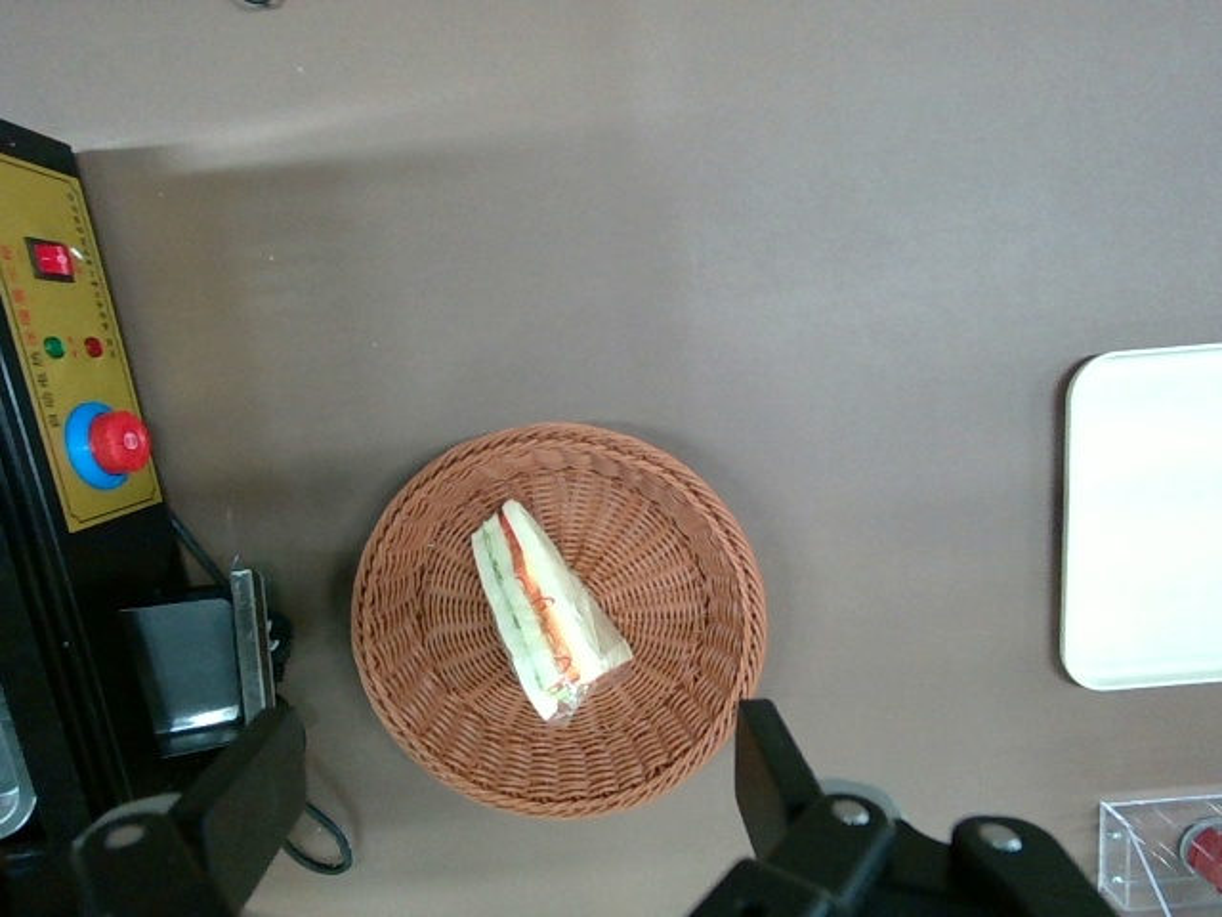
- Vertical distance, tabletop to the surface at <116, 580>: 78 millimeters
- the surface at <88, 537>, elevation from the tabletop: 95 millimeters
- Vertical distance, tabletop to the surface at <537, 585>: 79 millimeters
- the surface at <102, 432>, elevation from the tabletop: 79 millimeters
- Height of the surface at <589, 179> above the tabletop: 0 millimeters
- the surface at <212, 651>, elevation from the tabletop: 58 millimeters
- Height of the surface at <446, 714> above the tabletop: 23 millimeters
